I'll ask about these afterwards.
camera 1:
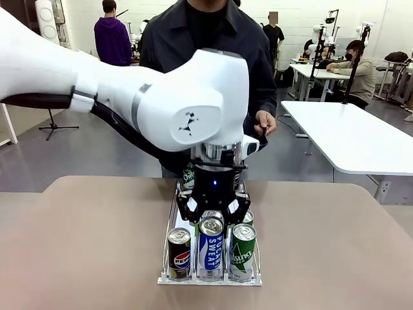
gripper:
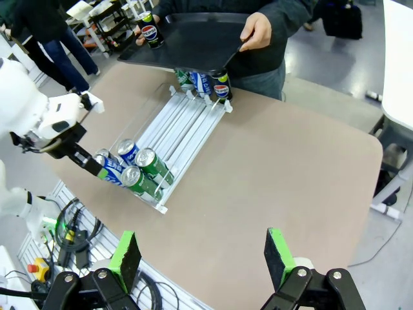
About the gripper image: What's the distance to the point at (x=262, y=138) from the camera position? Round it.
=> 0.64 m
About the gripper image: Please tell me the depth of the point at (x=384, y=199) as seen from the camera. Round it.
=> 1.13 m
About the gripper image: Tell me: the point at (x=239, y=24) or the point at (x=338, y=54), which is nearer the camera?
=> the point at (x=239, y=24)
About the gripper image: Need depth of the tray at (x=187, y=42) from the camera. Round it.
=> 0.60 m
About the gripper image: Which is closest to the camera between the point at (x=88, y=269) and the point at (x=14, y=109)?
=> the point at (x=14, y=109)
